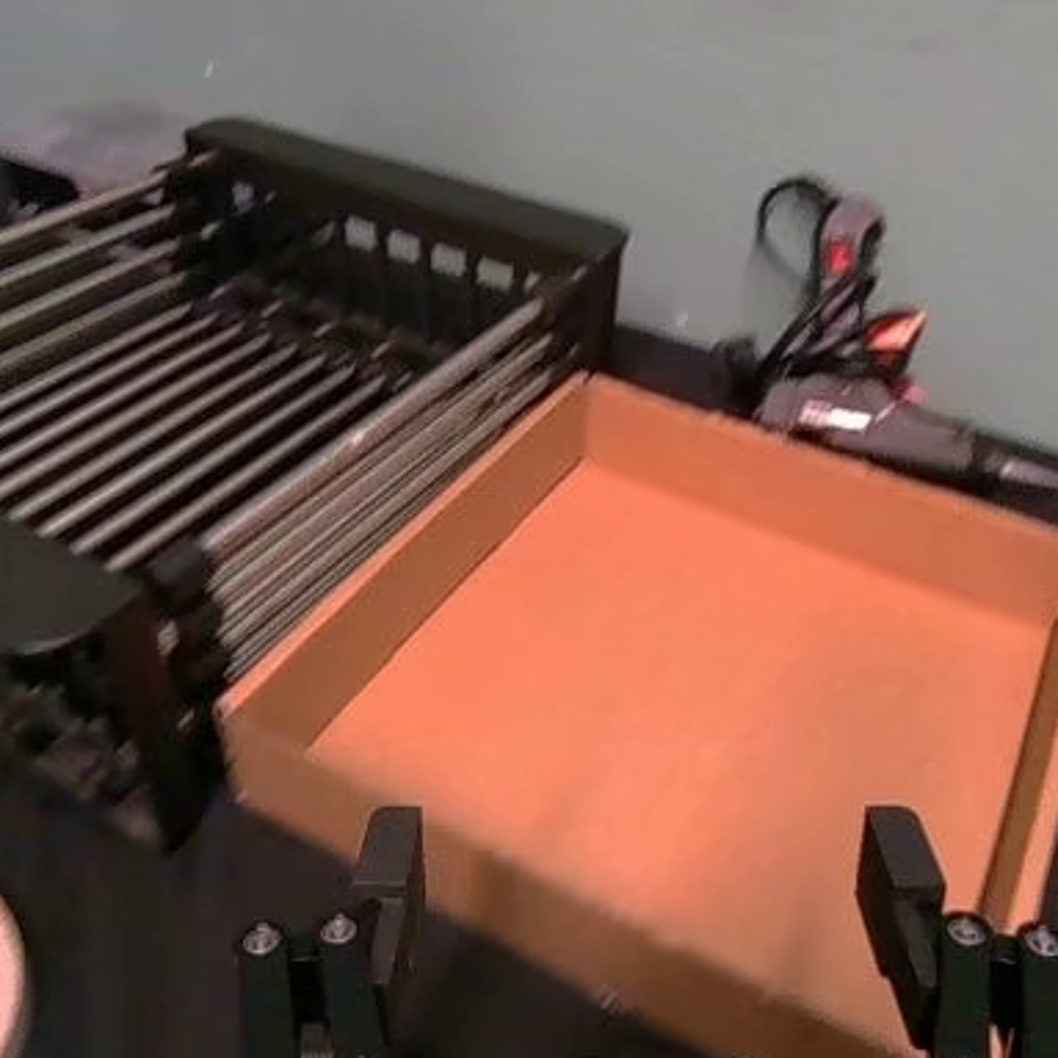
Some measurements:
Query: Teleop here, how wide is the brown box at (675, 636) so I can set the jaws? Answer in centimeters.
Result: 20.3
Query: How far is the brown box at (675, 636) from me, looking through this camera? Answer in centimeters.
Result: 36.5
